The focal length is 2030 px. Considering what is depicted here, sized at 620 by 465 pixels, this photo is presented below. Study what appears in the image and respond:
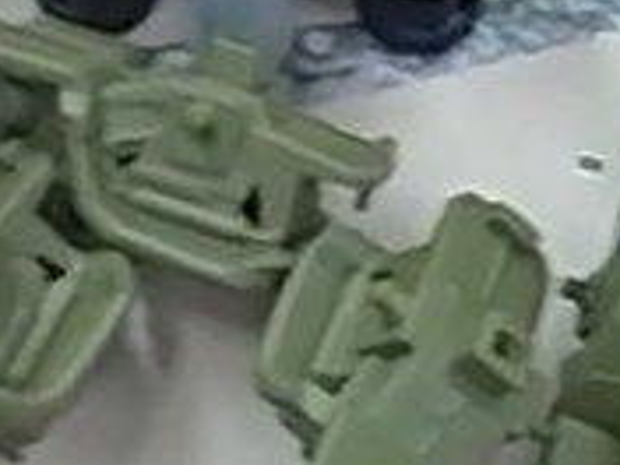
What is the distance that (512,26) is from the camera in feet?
2.363

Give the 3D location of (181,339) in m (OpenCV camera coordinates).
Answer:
(-0.041, 0.034, 0.641)

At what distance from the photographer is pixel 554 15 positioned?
0.722 m

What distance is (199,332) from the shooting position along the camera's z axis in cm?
64.3

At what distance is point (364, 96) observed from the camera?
27.72 inches

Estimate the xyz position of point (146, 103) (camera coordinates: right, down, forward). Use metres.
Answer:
(-0.049, -0.038, 0.607)

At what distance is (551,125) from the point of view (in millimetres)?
708

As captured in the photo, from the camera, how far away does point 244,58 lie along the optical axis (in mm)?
610

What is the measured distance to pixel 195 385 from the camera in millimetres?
630

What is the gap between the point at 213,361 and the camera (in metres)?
0.639

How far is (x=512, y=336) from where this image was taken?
0.556m

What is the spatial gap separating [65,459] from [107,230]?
73 millimetres

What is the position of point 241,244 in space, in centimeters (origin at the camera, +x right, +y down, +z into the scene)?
(-2.0, 0.4, 60.4)
